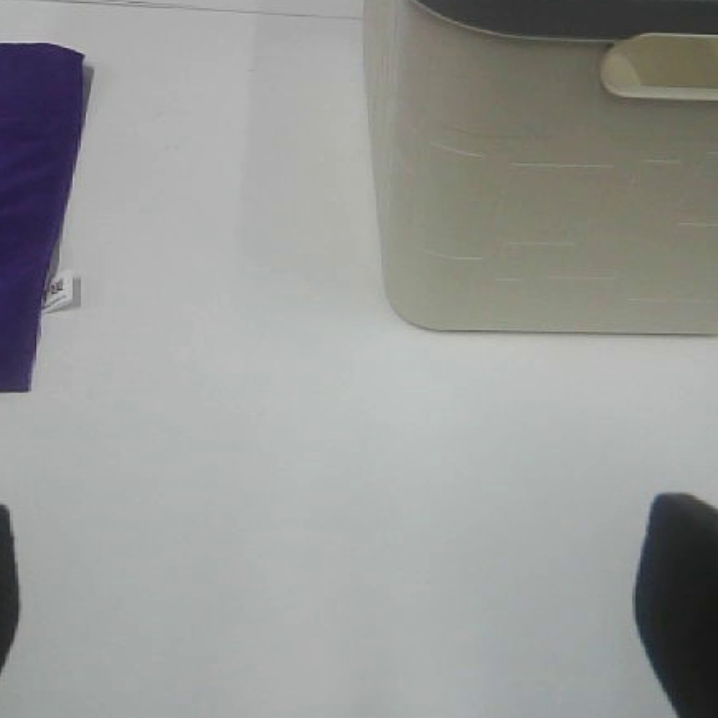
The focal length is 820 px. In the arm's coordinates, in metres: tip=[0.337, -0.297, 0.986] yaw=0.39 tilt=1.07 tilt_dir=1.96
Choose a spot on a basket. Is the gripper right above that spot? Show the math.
Basket: pixel (586, 177)
Spot straight below the gripper: below the picture
Error right in the picture ≈ 0.120 m
Error up in the picture ≈ 0.234 m
Picture right, in the arm's axes = (cos(yaw), sin(yaw)) = (cos(0.39), sin(0.39)) = (0.925, 0.380)
Picture up, in the arm's axes = (-sin(yaw), cos(yaw)) = (-0.380, 0.925)
Move = error right × picture right + error up × picture up = 0.120 × (0.925, 0.380) + 0.234 × (-0.380, 0.925) = (0.022, 0.262) m
New position = tip + move = (0.337, -0.297) + (0.022, 0.262) = (0.359, -0.035) m
Length of the move = √(0.022² + 0.262²) = 0.263 m
Lined up (within 0.02 m)? 0.263 ≥ 0.02, so no
